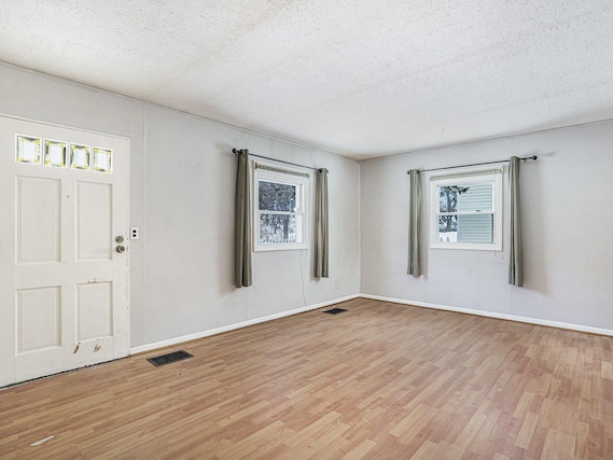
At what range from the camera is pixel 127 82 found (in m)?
3.24

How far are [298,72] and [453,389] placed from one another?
9.54ft

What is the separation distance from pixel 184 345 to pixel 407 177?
167 inches

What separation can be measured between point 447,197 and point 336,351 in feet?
10.6

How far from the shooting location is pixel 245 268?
4.38 metres

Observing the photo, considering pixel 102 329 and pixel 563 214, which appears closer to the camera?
pixel 102 329

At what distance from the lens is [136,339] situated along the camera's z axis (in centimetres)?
359

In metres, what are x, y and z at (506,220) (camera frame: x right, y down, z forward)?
(2.83, -0.14, 4.82)

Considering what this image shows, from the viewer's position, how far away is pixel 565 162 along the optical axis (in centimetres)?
436

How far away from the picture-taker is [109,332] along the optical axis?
3.41m

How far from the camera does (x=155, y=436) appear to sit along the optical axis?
6.98ft

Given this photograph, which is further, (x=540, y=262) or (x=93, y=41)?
(x=540, y=262)

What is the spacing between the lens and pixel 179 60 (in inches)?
111

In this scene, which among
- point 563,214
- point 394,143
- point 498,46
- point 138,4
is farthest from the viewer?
point 394,143

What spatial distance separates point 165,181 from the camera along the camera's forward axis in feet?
12.6

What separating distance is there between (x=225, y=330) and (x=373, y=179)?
368 centimetres

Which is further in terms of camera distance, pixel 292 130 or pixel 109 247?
pixel 292 130

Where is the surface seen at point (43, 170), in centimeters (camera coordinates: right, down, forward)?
(-225, -51, 306)

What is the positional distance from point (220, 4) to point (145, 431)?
2652 mm

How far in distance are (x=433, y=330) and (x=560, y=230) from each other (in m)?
2.10

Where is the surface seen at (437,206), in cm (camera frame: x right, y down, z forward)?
(212, -38, 554)

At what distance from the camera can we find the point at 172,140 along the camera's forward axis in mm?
3912

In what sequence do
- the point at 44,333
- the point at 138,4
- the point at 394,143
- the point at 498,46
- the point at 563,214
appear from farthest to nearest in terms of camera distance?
the point at 394,143
the point at 563,214
the point at 44,333
the point at 498,46
the point at 138,4
